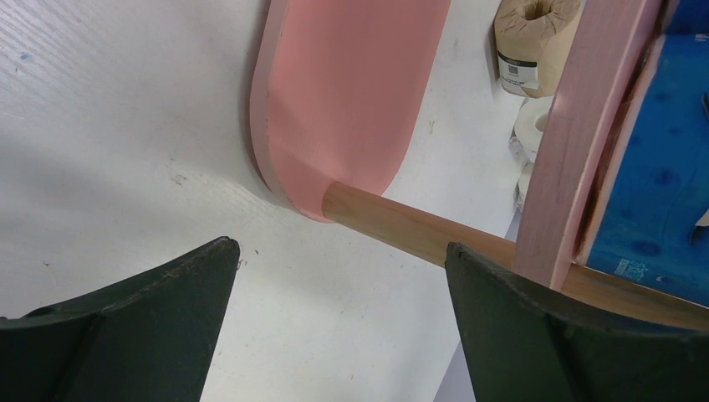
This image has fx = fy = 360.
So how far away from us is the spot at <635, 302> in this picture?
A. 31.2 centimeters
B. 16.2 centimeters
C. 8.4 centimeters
B.
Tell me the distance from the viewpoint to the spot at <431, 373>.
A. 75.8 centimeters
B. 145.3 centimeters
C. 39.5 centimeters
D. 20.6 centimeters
A.
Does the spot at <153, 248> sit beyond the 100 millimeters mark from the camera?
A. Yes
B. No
A.
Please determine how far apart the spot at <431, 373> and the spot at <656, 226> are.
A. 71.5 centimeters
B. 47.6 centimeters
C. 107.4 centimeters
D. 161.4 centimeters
A.
